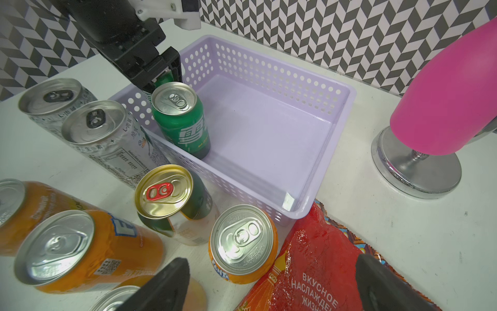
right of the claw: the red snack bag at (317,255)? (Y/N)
Y.
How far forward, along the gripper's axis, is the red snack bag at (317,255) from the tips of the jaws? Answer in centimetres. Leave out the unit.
7.9
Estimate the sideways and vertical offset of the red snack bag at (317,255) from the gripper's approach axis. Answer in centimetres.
6.5 right, 10.0 down
